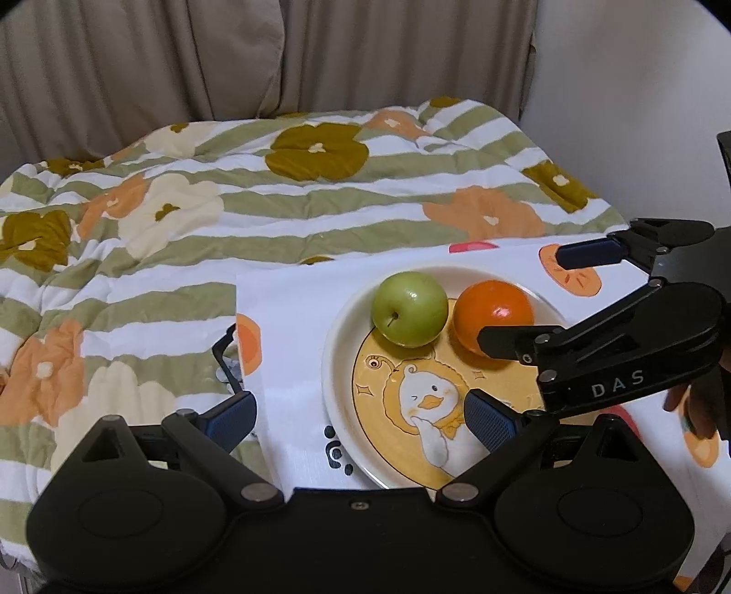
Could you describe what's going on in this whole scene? A round dish with a cartoon duck on it holds two pieces of fruit and sits on a white printed cloth. Behind it is a striped, flower-patterned cover, with grey-brown curtains at the back. Black gripper parts are in the foreground, and another black gripper marked DAS reaches in from the right.
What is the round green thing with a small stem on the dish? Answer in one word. Apple
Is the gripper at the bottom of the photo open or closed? It is open, with its two jaws spread apart.
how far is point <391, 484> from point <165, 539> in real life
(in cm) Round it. 15cm
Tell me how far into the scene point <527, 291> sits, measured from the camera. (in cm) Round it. 26cm
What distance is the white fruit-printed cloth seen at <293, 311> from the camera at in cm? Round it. 28cm
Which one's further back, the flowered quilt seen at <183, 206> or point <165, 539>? the flowered quilt seen at <183, 206>
